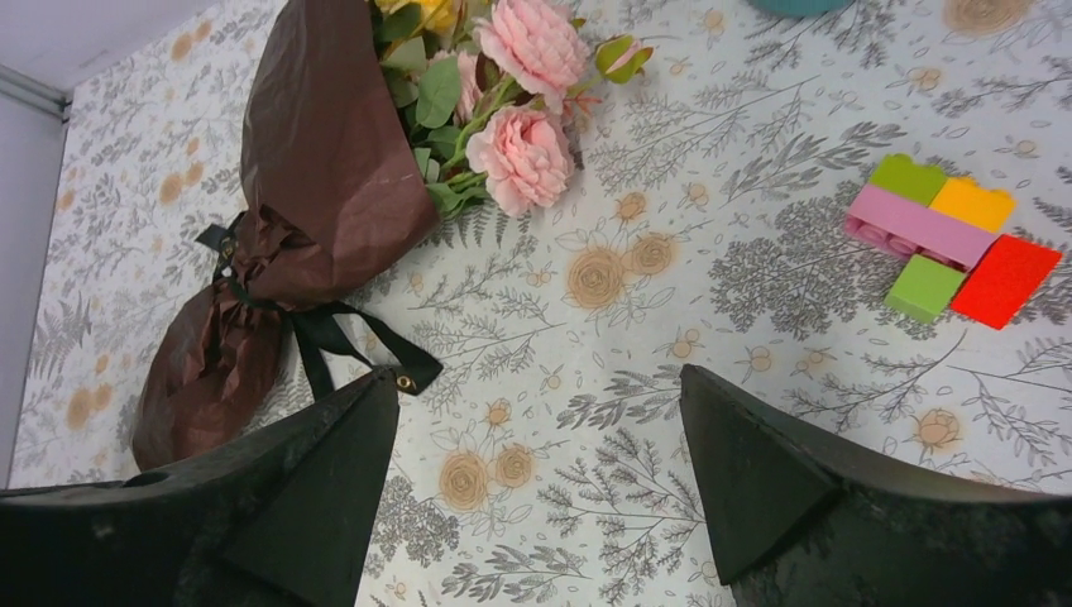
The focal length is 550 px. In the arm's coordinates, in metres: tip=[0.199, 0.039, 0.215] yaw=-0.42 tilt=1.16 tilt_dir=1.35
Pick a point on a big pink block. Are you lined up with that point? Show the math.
Big pink block: at (891, 221)
Spot straight below the gripper: (684, 413)
Offset right in the image ≈ 0.120 m
Offset up in the image ≈ 0.095 m
Image right, in the arm's axes = (cos(yaw), sin(yaw)) = (cos(-0.42), sin(-0.42)) = (0.913, -0.408)
Image up, in the arm's axes = (-sin(yaw), cos(yaw)) = (0.408, 0.913)
Move = offset right · image right + offset up · image up = 0.120 · (0.913, -0.408) + 0.095 · (0.408, 0.913) = (0.148, 0.038) m
New position = tip + move = (0.199, 0.039) + (0.148, 0.038) = (0.347, 0.077) m
Distance to move = √(0.148² + 0.038²) = 0.153 m
Lined up (within 0.02 m)? 0.153 ≥ 0.02, so no
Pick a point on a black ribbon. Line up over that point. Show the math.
Black ribbon: at (321, 338)
Spot straight below the gripper: (684, 413)
Offset right in the image ≈ -0.287 m
Offset up in the image ≈ 0.067 m
Image right, in the arm's axes = (cos(yaw), sin(yaw)) = (cos(-0.42), sin(-0.42)) = (0.913, -0.408)
Image up, in the arm's axes = (-sin(yaw), cos(yaw)) = (0.408, 0.913)
Move = offset right · image right + offset up · image up = -0.287 · (0.913, -0.408) + 0.067 · (0.408, 0.913) = (-0.235, 0.178) m
New position = tip + move = (0.199, 0.039) + (-0.235, 0.178) = (-0.036, 0.217) m
Distance to move = √((-0.235)² + 0.178²) = 0.295 m
Lined up before moving (within 0.02 m)? 0.295 ≥ 0.02, so no
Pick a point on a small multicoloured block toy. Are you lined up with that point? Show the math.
Small multicoloured block toy: at (928, 218)
Spot straight below the gripper: (684, 413)
Offset right in the image ≈ 0.136 m
Offset up in the image ≈ 0.095 m
Image right, in the arm's axes = (cos(yaw), sin(yaw)) = (cos(-0.42), sin(-0.42)) = (0.913, -0.408)
Image up, in the arm's axes = (-sin(yaw), cos(yaw)) = (0.408, 0.913)
Move = offset right · image right + offset up · image up = 0.136 · (0.913, -0.408) + 0.095 · (0.408, 0.913) = (0.163, 0.031) m
New position = tip + move = (0.199, 0.039) + (0.163, 0.031) = (0.362, 0.070) m
Distance to move = √(0.163² + 0.031²) = 0.166 m
Lined up (within 0.02 m)? 0.166 ≥ 0.02, so no
